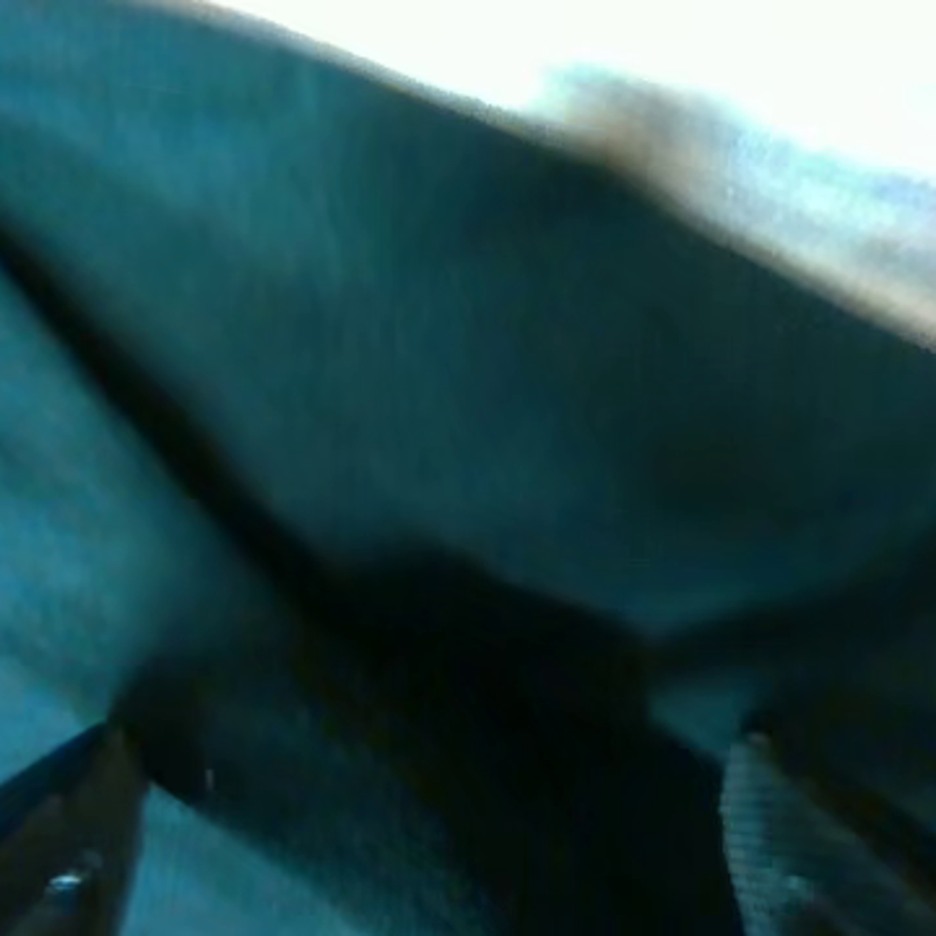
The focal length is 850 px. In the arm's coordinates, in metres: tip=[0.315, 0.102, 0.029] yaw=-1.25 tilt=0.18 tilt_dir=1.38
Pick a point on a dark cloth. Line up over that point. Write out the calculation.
Dark cloth: at (154, 360)
Spot straight below the gripper: (464, 637)
Offset right in the picture ≈ -0.043 m
Offset up in the picture ≈ 0.039 m
Picture right, in the arm's axes = (cos(yaw), sin(yaw)) = (cos(-1.25), sin(-1.25)) = (0.315, -0.949)
Picture up, in the arm's axes = (-sin(yaw), cos(yaw)) = (0.949, 0.315)
Move = offset right × picture right + offset up × picture up = -0.043 × (0.315, -0.949) + 0.039 × (0.949, 0.315) = (0.023, 0.053) m
Goal = tip + move = (0.315, 0.102) + (0.023, 0.053) = (0.338, 0.155) m
Distance to move = √(0.023² + 0.053²) = 0.058 m
Already lined up (within 0.02 m)? 0.058 ≥ 0.02, so no
